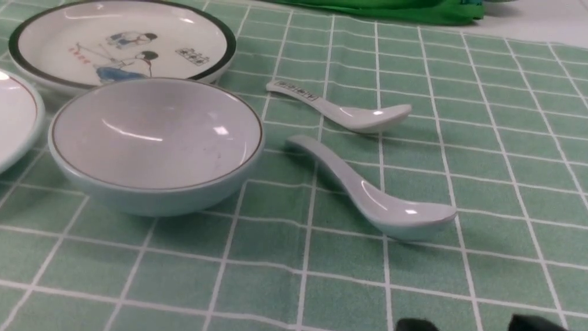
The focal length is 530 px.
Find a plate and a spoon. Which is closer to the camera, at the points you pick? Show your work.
Plate: at (88, 44), depth ~ 48.2 cm
Spoon: at (408, 220), depth ~ 32.2 cm
Compare the depths: 32.2 < 48.2
Closer: spoon
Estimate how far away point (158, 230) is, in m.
0.325
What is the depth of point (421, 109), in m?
0.462
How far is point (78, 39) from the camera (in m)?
0.487
